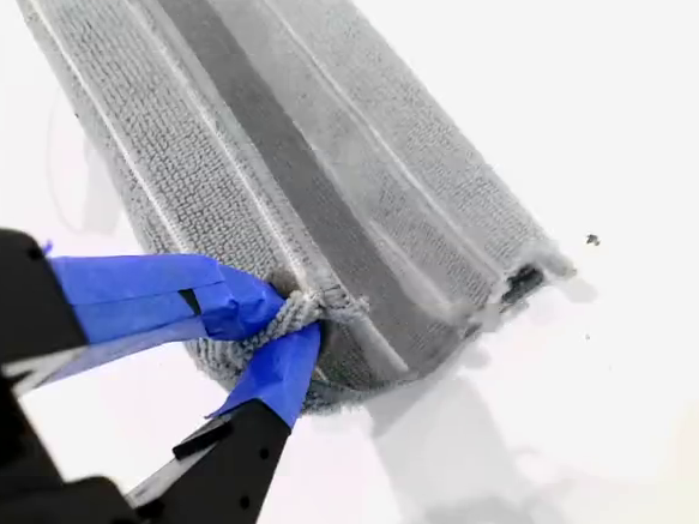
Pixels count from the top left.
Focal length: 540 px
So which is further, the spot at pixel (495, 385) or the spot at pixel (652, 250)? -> the spot at pixel (495, 385)
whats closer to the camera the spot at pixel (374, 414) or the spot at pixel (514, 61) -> the spot at pixel (514, 61)
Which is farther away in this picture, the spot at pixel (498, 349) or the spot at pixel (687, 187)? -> the spot at pixel (498, 349)
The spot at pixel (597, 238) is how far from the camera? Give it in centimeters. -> approximately 16.2 centimetres
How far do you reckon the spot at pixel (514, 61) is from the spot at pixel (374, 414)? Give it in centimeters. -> approximately 13.6 centimetres
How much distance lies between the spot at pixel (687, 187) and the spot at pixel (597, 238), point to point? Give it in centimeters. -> approximately 2.7 centimetres
